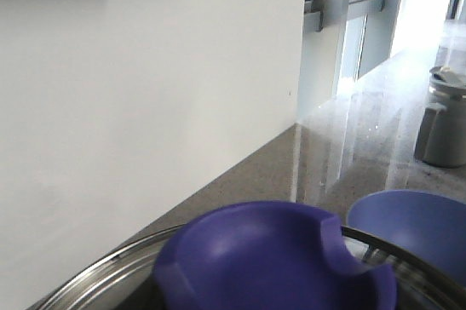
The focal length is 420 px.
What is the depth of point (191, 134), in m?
0.502
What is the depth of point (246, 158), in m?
0.638
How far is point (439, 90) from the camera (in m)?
0.607
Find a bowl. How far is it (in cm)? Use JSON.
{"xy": [269, 298], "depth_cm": 11.3}
